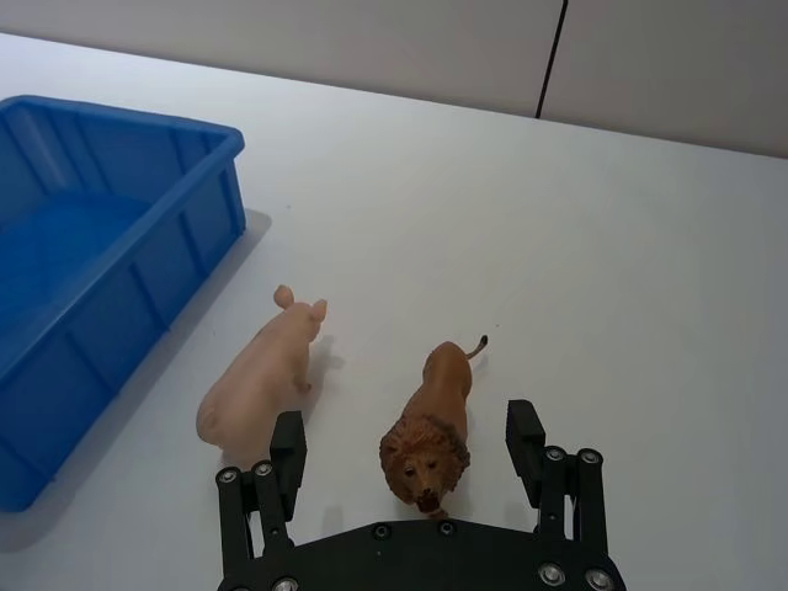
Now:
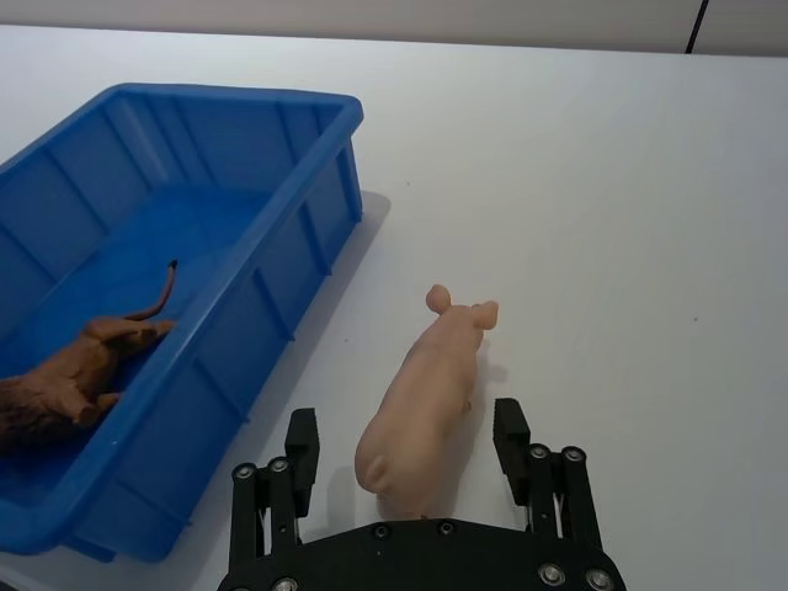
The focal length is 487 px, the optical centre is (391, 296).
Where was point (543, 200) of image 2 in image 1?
[399, 226]
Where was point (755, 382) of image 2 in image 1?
[530, 371]
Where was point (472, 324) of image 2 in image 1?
[307, 317]
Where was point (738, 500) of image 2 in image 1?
[499, 454]
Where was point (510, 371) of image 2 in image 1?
[348, 361]
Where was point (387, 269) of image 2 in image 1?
[259, 275]
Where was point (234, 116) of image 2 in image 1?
[132, 135]
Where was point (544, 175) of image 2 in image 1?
[404, 206]
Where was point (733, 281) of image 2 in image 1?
[530, 297]
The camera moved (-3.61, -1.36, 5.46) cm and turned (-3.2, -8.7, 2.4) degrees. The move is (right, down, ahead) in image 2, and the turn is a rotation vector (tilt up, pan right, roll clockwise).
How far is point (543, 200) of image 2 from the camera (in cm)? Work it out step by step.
Same point in image 1: (399, 226)
Lens distortion: small
With the camera's turn undone = (399, 226) rotated by (3.2, 8.7, -2.4) degrees = (471, 195)
Parallax in x = 471 - 543 = -72 px
Pixels from centre = 471 - 391 = 80 px
Depth = (focal length · move right - pixels from centre · move ahead) / parallax = (487 · (-3.61) - 80 · 5.46) / (-72) = (-1758.07 - 436.8) / (-72) = -2194.87 / (-72) = 30.5 cm
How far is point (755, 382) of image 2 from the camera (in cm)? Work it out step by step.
Same point in image 1: (530, 371)
Lens distortion: small
With the camera's turn undone = (530, 371) rotated by (3.2, 8.7, -2.4) degrees = (616, 339)
Parallax in x = 616 - 755 = -139 px
Pixels from centre = 616 - 391 = 225 px
Depth = (focal length · move right - pixels from centre · move ahead) / parallax = (487 · (-3.61) - 225 · 5.46) / (-139) = (-1758.07 - 1228.5) / (-139) = -2986.57 / (-139) = 21.5 cm
